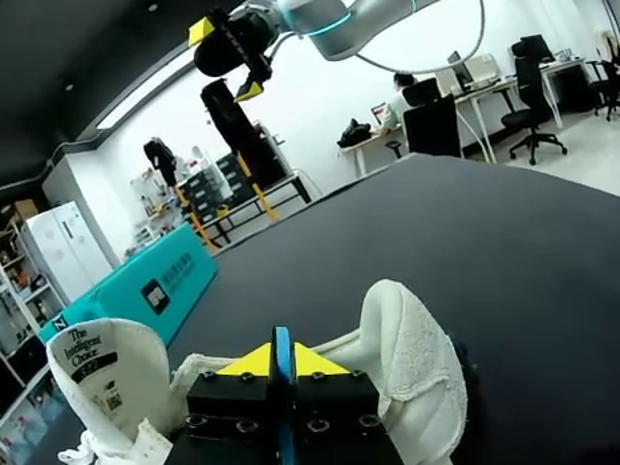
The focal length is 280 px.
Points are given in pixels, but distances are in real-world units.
I'd like to know the distance between pixel 299,202 and pixel 335,31. 280.6 centimetres.
What is the depth value of pixel 360,176? 289.3 centimetres.
Does pixel 197,11 fall at a range of less than 99 centimetres from the camera? Yes or no? No.
what depth is pixel 254,303 at 43.3 centimetres.
